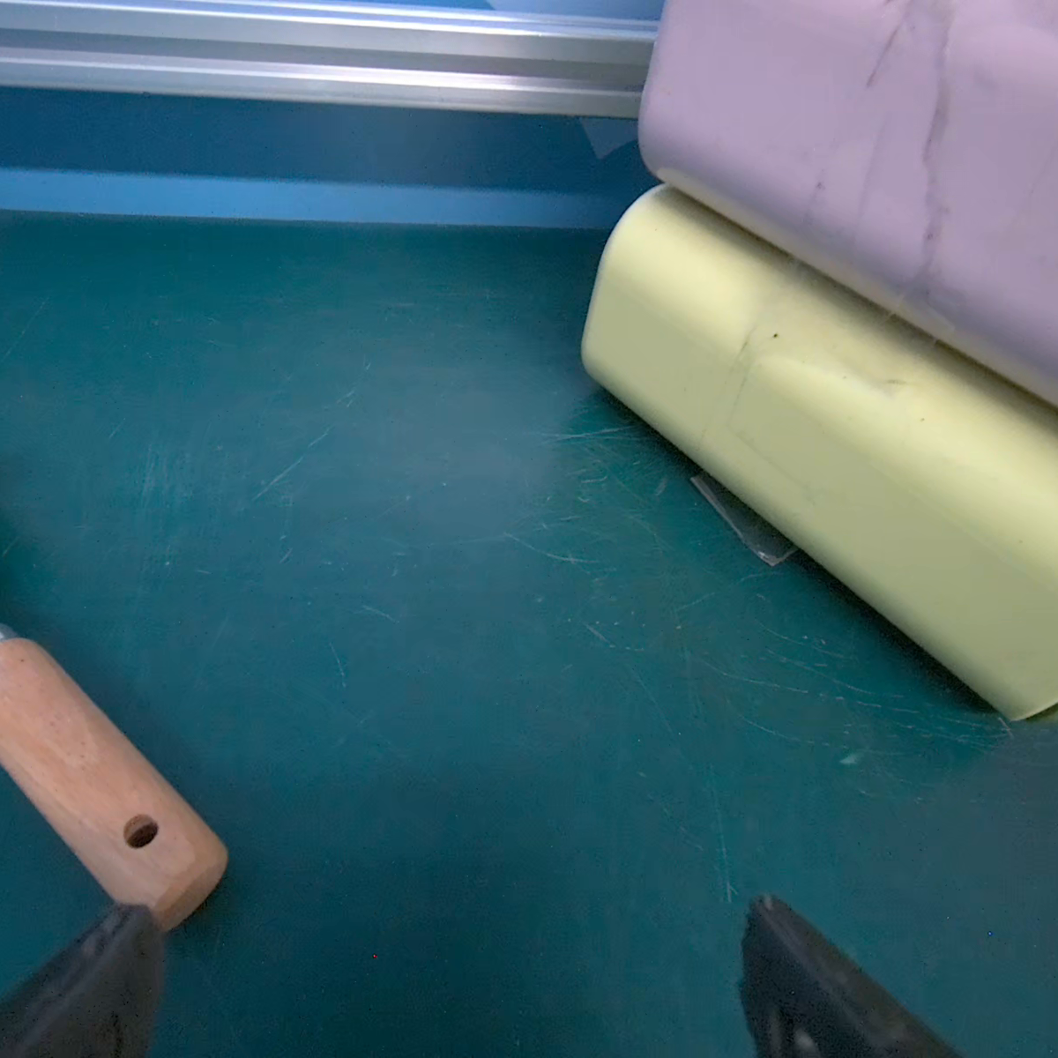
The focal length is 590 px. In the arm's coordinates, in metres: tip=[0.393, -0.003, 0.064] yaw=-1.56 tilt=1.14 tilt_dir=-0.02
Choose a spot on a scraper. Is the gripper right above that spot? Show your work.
Scraper: pixel (45, 725)
Spot straight below the gripper: (441, 945)
Gap right in the picture ~ -0.096 m
Gap up in the picture ~ 0.038 m
Picture right, in the arm's axes = (cos(yaw), sin(yaw)) = (cos(-1.56), sin(-1.56)) = (0.011, -1.000)
Picture up, in the arm's axes = (-sin(yaw), cos(yaw)) = (1.000, 0.011)
Move = gap right * picture right + gap up * picture up = -0.096 * (0.011, -1.000) + 0.038 * (1.000, 0.011) = (0.037, 0.096) m
Goal = tip + move = (0.393, -0.003) + (0.037, 0.096) = (0.430, 0.093) m
Length of the move = sqrt(0.037**2 + 0.096**2) = 0.103 m
Lined up (within 0.02 m)? 0.103 >= 0.02, so no
